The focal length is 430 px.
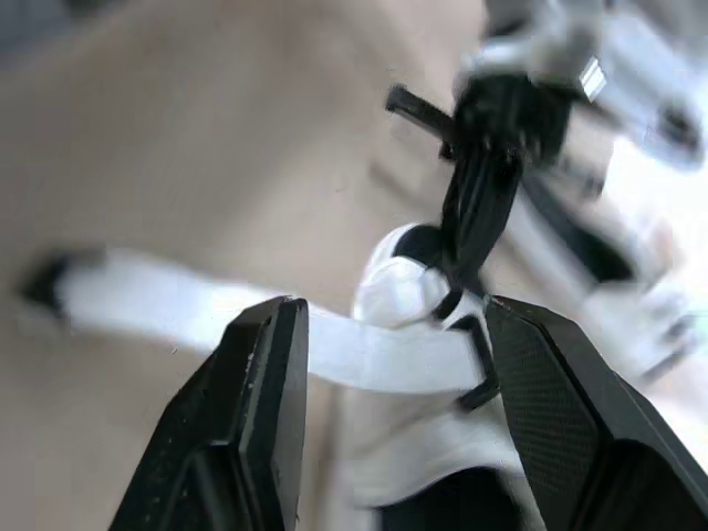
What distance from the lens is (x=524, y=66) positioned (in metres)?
0.172

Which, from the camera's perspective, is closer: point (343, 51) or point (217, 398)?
point (217, 398)

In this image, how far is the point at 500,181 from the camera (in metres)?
0.201

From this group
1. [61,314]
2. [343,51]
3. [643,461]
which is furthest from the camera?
[343,51]

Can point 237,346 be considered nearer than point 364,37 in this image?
Yes

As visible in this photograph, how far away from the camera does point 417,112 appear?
8.46 inches

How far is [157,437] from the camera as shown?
6.2 centimetres

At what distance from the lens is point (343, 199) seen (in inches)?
9.55

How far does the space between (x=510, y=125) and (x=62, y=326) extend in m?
0.188

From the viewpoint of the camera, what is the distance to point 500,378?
0.100 m

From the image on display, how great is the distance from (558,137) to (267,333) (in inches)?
6.38

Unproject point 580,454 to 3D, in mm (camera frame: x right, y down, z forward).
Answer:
(33, 27, 63)

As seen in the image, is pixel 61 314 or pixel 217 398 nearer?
pixel 217 398

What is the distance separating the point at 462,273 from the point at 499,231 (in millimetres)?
27

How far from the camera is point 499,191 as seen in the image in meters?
0.202

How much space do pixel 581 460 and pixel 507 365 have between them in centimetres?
3.1

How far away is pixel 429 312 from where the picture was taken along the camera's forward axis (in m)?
0.200

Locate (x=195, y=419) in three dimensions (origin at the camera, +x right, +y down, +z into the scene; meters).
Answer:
(-0.023, 0.021, 0.061)

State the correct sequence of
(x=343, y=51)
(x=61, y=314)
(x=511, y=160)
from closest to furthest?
(x=61, y=314)
(x=511, y=160)
(x=343, y=51)

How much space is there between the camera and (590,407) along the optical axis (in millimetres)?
62

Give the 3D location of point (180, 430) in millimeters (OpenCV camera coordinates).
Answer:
(-25, 23, 61)
